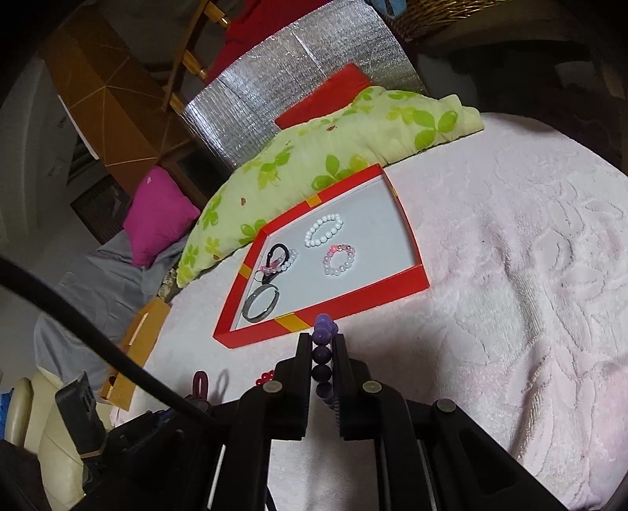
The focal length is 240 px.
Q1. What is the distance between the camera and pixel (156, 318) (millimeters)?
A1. It's about 597 mm away.

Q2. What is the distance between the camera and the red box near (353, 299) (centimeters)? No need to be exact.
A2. About 21 cm from the camera.

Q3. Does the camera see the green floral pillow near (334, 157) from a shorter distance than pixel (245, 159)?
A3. yep

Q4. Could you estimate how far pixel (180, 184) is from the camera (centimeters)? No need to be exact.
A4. Roughly 89 cm from the viewpoint.

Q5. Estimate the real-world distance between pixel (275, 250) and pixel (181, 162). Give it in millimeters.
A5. Close to 895 mm.

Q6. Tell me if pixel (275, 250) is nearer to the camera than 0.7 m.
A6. yep

